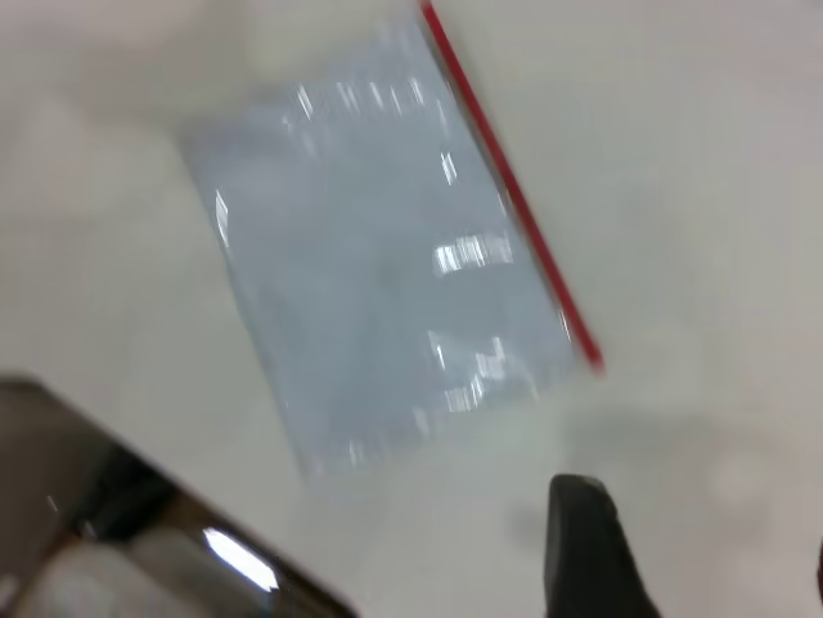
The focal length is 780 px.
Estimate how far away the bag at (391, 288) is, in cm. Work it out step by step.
Physical span ≈ 28.1 cm
Edge pixels: (292, 83), (452, 413)
Span in the image = √((452 − 292)² + (413 − 83)²) = 367 px
Depth = focal length × physical span / span in the image = 780 × 28.1 / 367 = 59.7 cm
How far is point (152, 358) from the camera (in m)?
0.585
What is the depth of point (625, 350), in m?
0.529
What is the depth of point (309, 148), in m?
0.593
